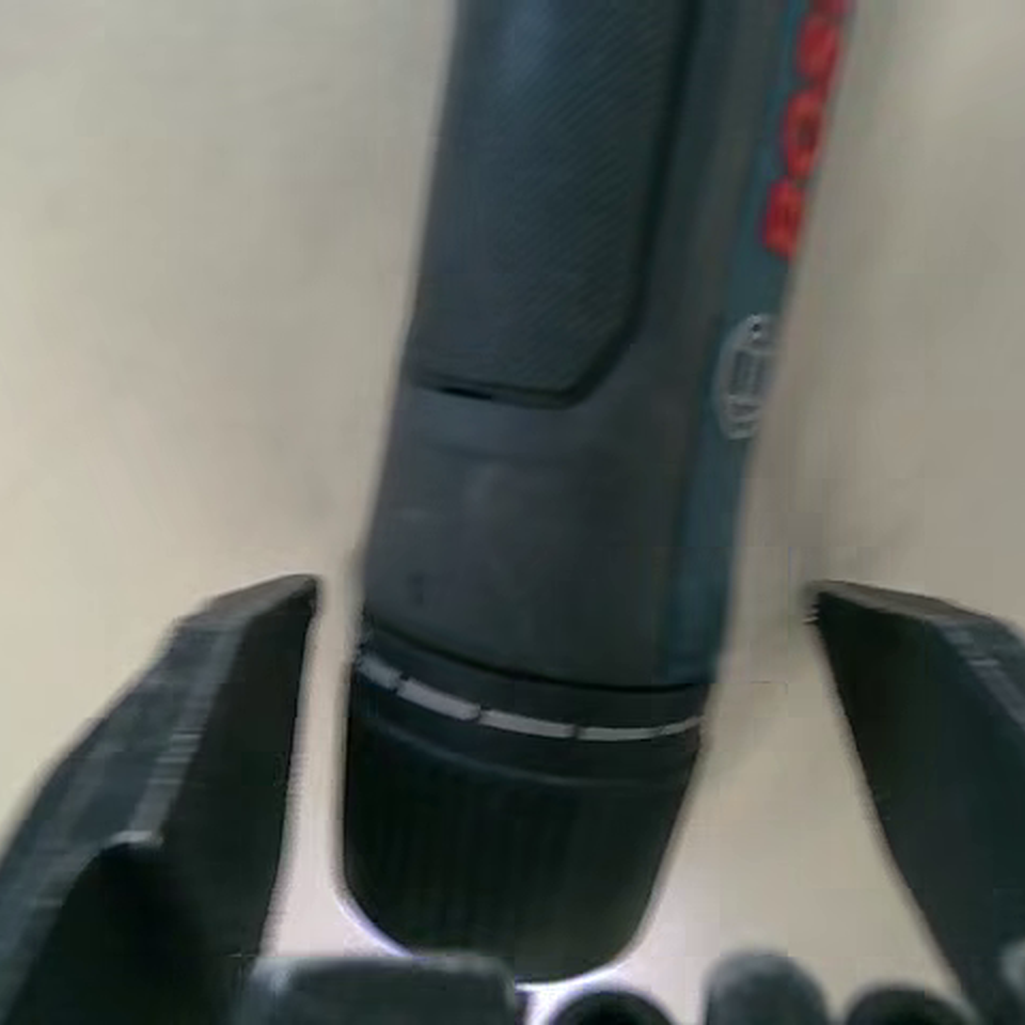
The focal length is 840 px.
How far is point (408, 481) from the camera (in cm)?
8.6
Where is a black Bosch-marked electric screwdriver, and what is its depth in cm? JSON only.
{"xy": [631, 139], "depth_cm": 7.4}
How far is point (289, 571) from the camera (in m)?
0.115
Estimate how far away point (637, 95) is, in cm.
7.3
